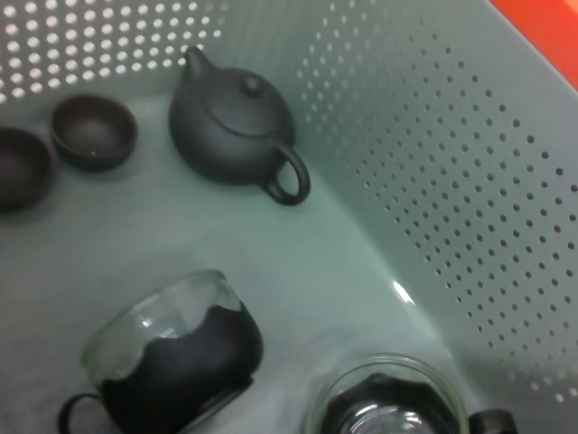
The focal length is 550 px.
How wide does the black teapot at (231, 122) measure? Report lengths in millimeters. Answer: Maybe 84 millimeters.
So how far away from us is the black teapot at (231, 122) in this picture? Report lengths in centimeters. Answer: 32.4 centimeters or so.
